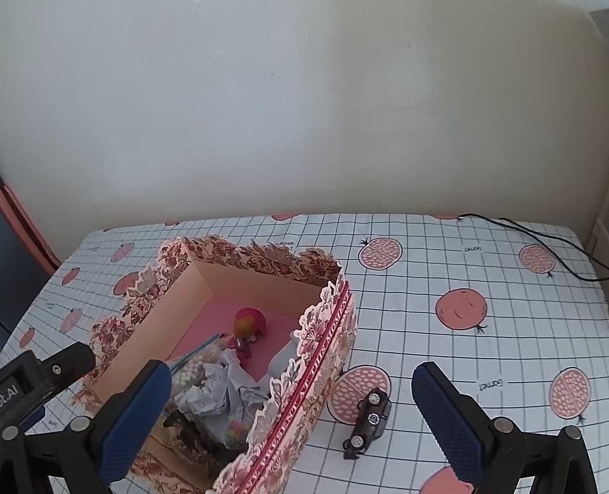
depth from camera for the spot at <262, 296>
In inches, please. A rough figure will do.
14in

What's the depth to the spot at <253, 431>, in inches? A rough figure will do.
6in

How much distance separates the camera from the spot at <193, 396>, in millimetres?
223mm

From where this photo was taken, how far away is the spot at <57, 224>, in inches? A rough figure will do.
39in

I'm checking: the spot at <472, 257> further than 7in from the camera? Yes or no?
yes

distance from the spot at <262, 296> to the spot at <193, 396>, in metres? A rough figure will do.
0.16m

